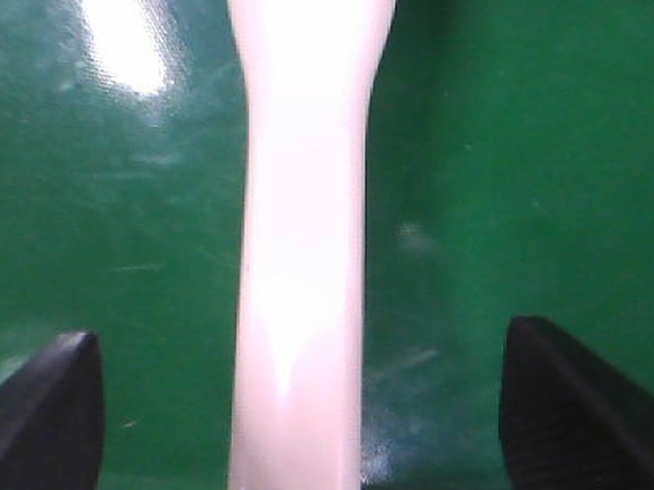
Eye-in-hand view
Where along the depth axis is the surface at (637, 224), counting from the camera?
Roughly 0.218 m from the viewpoint.
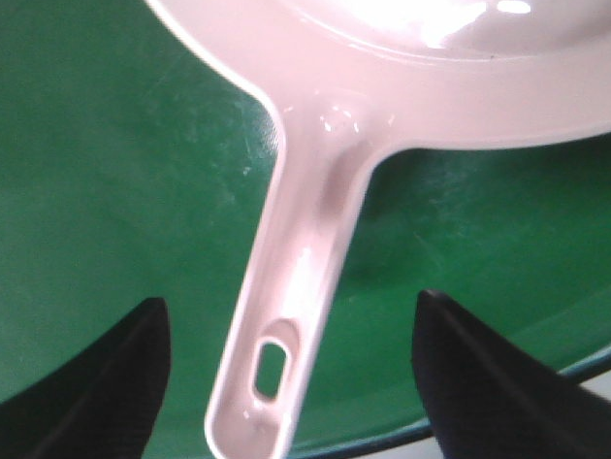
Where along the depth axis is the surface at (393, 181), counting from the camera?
Roughly 0.215 m from the viewpoint.
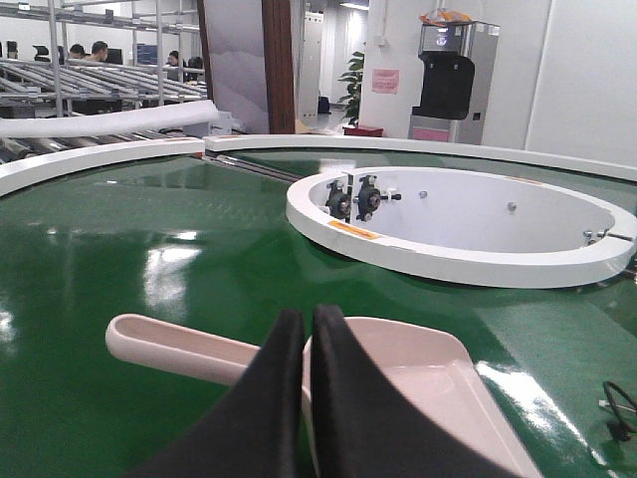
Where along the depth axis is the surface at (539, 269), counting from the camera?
Roughly 0.609 m from the viewpoint.
